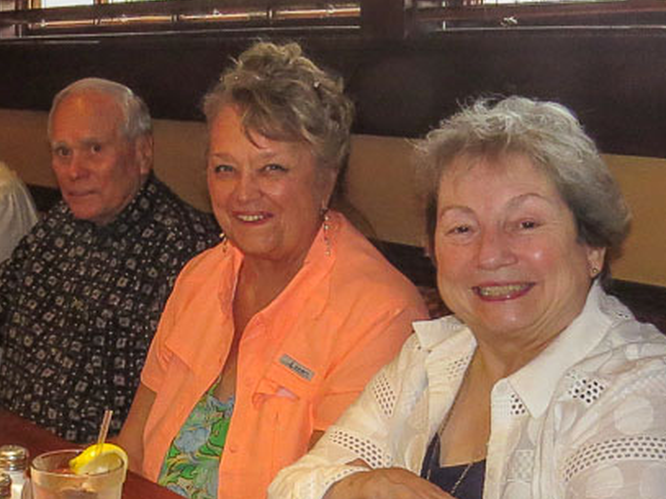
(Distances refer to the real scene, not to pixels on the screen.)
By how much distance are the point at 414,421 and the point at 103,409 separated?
1140 mm

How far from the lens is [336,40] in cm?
303

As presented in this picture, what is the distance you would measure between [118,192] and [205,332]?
67cm

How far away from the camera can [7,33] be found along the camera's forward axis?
436cm

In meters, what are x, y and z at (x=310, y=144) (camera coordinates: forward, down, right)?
(2.37, -0.17, -0.04)

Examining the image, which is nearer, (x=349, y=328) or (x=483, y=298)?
(x=483, y=298)

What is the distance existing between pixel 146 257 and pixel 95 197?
0.18 m

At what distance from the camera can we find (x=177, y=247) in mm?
2883

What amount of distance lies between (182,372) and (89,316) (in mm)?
509

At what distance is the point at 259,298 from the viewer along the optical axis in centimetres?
242

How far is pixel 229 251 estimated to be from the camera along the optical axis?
2.51 m

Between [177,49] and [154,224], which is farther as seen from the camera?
[177,49]

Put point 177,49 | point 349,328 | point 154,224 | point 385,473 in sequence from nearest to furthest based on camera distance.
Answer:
point 385,473
point 349,328
point 154,224
point 177,49

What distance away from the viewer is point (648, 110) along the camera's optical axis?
2381 millimetres

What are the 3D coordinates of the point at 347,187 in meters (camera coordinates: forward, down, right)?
(2.76, -0.12, 0.03)

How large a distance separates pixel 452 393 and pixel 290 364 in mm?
443

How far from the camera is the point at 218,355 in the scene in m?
2.36

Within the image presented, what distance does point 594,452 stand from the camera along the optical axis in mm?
1529

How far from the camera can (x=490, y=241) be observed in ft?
5.84

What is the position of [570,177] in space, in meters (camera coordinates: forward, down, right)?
(1.77, -0.09, 0.29)

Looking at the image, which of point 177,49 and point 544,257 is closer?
point 544,257

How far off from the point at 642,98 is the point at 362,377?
27.0 inches

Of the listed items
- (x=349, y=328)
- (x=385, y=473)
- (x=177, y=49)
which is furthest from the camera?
(x=177, y=49)
